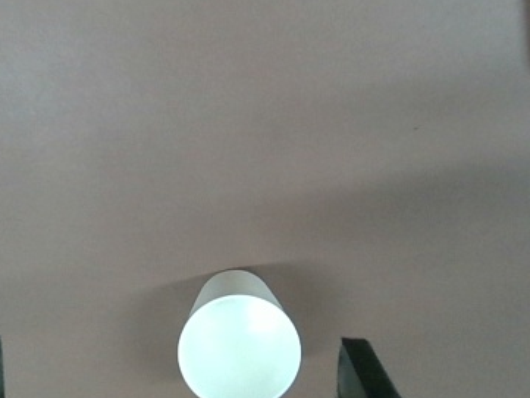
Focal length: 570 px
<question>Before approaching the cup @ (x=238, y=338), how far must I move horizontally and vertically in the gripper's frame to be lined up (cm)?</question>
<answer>right: 3.0 and down: 6.7</answer>
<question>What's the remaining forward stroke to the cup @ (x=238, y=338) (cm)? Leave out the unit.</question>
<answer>17.8</answer>
